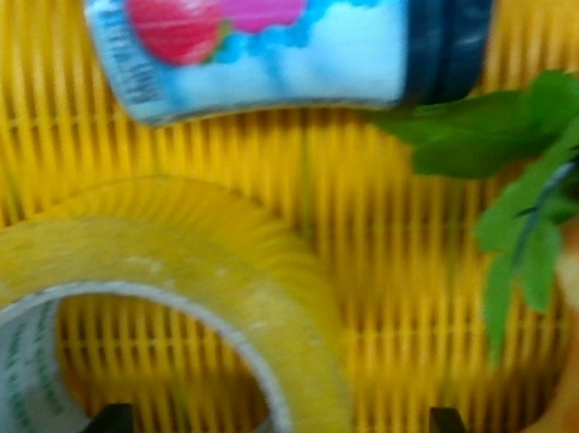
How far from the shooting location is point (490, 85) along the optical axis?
149 millimetres

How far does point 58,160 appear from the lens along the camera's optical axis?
16.9 centimetres

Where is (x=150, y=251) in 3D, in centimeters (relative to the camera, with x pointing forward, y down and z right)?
(12.1, 0.8, -2.9)

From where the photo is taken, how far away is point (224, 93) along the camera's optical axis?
0.389 ft

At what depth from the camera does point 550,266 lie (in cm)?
14.4

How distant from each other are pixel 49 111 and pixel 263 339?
0.095m

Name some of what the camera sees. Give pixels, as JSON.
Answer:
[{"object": "tape", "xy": [130, 305]}]

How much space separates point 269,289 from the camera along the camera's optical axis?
12.2 centimetres

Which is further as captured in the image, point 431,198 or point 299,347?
point 431,198

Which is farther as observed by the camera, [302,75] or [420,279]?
[420,279]

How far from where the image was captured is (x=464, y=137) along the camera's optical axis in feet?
0.466

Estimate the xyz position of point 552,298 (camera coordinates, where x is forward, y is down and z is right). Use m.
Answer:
(0.164, 0.025, 0.080)

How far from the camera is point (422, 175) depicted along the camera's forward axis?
16.0cm

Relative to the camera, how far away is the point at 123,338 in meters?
0.182

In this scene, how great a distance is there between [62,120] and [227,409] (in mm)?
104

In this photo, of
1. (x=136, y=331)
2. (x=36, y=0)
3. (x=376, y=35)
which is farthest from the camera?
(x=136, y=331)

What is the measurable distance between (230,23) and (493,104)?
6.7 centimetres
